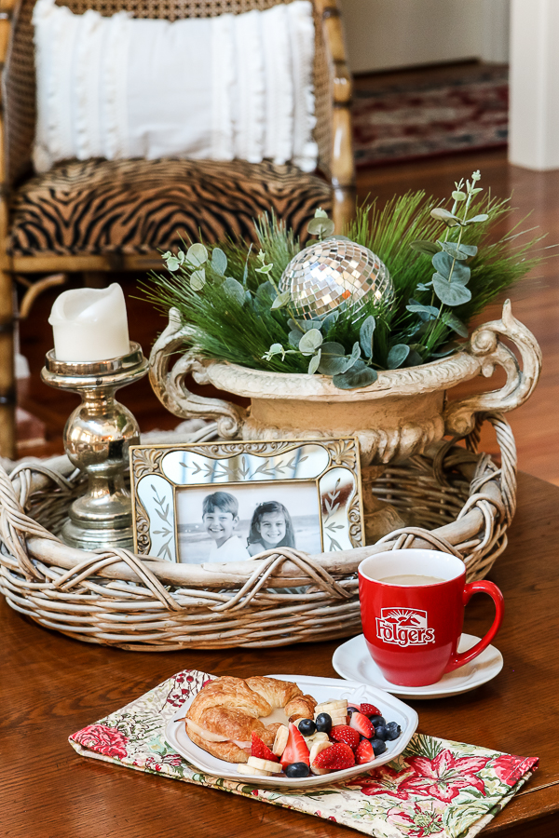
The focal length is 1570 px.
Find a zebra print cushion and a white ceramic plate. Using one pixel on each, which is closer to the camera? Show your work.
Zebra print cushion: at (156, 204), depth ≈ 271.2 cm
White ceramic plate: at (320, 696), depth ≈ 132.8 cm
Depths: 132.8 < 271.2
Closer to the camera: white ceramic plate
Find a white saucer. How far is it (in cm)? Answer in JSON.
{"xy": [449, 682], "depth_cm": 135.7}
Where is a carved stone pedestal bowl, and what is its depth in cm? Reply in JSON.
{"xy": [351, 412], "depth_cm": 152.1}
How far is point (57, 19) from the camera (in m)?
3.02
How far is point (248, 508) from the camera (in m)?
1.50
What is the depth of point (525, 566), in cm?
159.4
